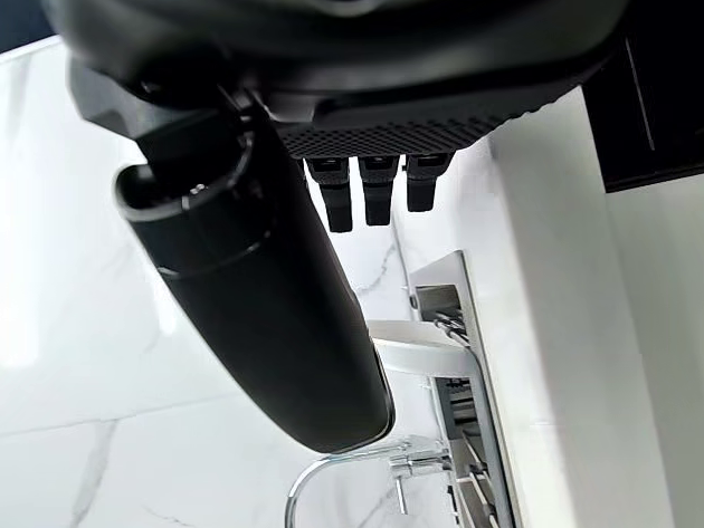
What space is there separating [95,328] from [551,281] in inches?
31.96

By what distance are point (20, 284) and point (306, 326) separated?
938 mm

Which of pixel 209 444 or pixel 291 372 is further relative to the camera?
pixel 209 444

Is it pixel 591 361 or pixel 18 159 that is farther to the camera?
pixel 18 159

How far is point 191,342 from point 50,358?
31.7cm

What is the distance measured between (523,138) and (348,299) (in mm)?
117

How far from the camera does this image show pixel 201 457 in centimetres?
62.3

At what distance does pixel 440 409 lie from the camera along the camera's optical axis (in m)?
0.504

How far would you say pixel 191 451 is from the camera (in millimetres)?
627

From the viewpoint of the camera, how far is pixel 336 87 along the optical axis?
5.3cm

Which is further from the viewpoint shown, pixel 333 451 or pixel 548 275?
pixel 548 275

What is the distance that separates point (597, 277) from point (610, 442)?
0.236ft

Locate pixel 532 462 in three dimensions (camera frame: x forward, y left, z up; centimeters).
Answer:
(16.7, -9.1, -10.1)

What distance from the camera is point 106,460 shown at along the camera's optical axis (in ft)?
2.135

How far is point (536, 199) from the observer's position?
14.5cm

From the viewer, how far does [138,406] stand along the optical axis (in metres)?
0.649

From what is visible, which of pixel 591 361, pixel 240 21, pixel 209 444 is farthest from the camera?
pixel 209 444

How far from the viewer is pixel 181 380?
63.8 cm

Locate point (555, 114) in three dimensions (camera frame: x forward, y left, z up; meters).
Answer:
(0.141, -0.084, 0.062)

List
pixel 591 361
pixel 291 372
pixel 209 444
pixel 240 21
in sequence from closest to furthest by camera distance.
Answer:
1. pixel 240 21
2. pixel 291 372
3. pixel 591 361
4. pixel 209 444

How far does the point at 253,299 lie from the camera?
60 mm

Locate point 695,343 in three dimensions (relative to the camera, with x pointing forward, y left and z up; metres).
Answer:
(0.139, -0.144, -0.033)

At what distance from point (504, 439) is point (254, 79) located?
0.778 feet
